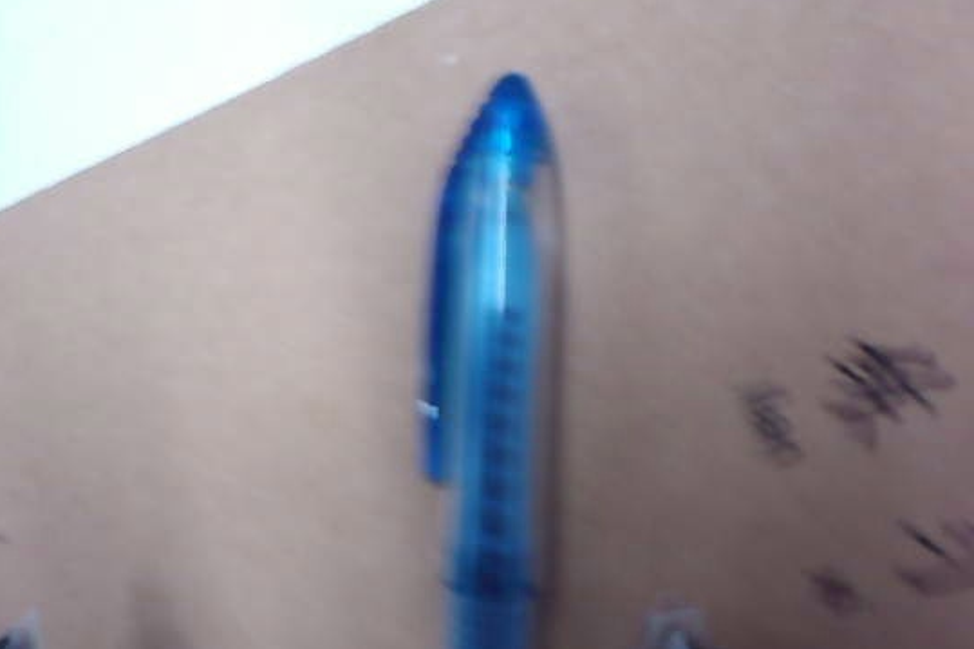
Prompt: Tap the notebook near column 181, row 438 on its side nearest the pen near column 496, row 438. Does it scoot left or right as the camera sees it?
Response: left

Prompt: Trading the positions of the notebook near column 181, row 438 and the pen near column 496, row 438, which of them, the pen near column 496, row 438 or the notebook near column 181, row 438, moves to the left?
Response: the pen

